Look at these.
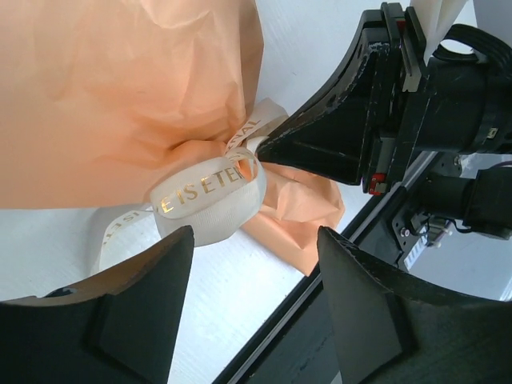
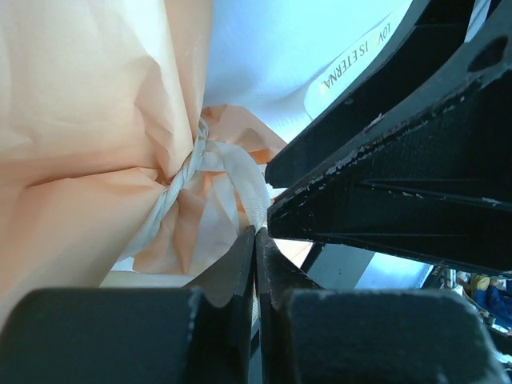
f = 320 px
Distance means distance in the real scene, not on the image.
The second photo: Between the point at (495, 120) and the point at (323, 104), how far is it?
Roughly 18.4 centimetres in a straight line.
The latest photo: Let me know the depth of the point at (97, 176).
Its depth is about 11.8 centimetres.
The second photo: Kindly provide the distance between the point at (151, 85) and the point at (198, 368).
That's roughly 8.8 centimetres.
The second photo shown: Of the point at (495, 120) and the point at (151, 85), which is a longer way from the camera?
The more distant is the point at (151, 85).
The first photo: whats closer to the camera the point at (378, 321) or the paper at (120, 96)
The closer one is the point at (378, 321).
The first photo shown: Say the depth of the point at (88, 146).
The point at (88, 146) sits about 18.0 centimetres away.
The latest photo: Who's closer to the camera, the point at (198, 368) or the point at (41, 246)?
The point at (198, 368), by the look of it.
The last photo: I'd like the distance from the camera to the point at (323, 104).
Around 25.3 centimetres.
